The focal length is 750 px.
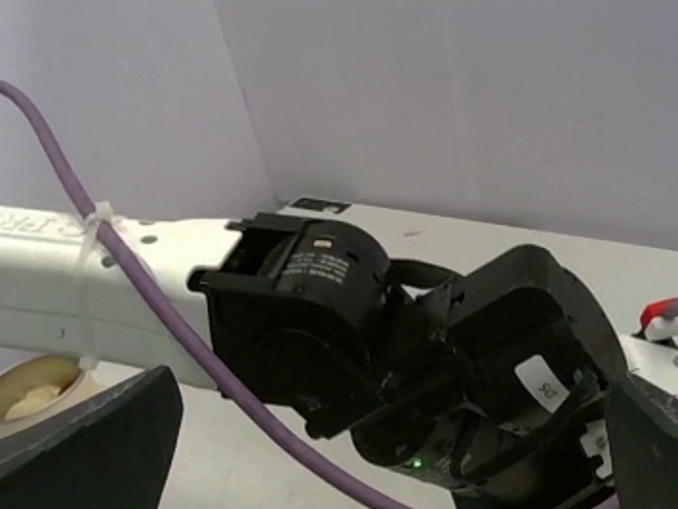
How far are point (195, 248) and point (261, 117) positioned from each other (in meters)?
0.909

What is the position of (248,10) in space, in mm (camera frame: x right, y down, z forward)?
(-126, -346, 1106)

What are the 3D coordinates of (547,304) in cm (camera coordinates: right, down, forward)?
(8.2, 1.9, 28.5)

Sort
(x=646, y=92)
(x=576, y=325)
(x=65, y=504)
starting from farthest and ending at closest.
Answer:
(x=646, y=92)
(x=576, y=325)
(x=65, y=504)

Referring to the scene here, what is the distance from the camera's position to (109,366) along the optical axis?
92.0 cm

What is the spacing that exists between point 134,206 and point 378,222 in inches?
13.51

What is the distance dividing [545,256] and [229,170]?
37.17 inches

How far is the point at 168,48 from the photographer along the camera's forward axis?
1092mm

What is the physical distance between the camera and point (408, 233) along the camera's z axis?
41.13 inches

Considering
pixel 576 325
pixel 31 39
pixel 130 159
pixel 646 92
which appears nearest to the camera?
pixel 576 325

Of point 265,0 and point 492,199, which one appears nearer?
point 492,199

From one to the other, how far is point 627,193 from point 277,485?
20.66 inches

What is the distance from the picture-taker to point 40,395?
838 mm

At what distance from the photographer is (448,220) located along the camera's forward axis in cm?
105.0

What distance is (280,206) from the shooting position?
4.258ft

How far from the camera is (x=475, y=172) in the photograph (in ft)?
3.280

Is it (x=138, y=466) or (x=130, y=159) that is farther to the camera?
(x=130, y=159)

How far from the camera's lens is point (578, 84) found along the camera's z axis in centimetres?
84.0

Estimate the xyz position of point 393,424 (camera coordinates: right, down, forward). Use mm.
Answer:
(24, 74, 321)

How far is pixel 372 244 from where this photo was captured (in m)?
0.339

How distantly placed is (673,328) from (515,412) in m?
0.104

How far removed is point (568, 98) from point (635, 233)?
183mm

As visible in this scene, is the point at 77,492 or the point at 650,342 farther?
the point at 650,342
